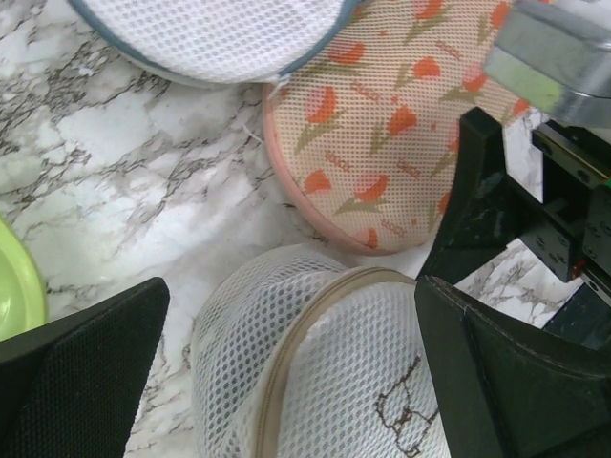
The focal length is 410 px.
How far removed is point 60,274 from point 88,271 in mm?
17

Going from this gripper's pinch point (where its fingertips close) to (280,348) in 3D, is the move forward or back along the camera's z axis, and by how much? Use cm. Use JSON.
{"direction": "forward", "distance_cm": 3.1}

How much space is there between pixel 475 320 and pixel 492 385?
0.016 m

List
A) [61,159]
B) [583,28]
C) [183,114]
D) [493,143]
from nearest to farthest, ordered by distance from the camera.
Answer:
[583,28] < [493,143] < [61,159] < [183,114]

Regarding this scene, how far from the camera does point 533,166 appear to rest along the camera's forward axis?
40.2 cm

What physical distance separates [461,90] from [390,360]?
0.717ft

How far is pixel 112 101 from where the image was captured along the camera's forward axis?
0.940ft

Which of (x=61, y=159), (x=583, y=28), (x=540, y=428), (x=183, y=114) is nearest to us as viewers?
(x=540, y=428)

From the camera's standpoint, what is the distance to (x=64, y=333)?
0.300ft

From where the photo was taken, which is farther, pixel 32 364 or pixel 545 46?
pixel 545 46

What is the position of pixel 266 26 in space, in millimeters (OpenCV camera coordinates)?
(-20, -107, 219)

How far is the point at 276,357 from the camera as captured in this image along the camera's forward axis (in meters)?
0.179

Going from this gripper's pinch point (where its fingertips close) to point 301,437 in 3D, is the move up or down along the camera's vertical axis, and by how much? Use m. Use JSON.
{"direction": "down", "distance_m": 0.067}

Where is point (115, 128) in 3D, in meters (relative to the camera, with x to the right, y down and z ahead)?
(-0.131, -0.069, 0.286)

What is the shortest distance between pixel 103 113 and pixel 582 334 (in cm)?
47.9

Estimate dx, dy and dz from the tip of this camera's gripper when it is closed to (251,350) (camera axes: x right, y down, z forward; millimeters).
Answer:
(-21, 38, 49)

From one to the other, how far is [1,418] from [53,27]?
0.292m

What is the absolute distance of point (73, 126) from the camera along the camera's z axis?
0.913 ft

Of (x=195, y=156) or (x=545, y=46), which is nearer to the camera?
(x=545, y=46)

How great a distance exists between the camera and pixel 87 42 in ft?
0.929

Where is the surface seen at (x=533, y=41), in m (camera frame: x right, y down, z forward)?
(0.067, -0.055, 0.121)

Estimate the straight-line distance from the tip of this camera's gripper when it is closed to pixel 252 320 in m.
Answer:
0.064

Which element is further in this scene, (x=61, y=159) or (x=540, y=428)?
(x=61, y=159)

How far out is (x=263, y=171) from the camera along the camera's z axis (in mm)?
317

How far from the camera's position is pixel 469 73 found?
310 mm

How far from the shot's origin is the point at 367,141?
297mm

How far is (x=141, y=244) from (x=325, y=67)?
0.179m
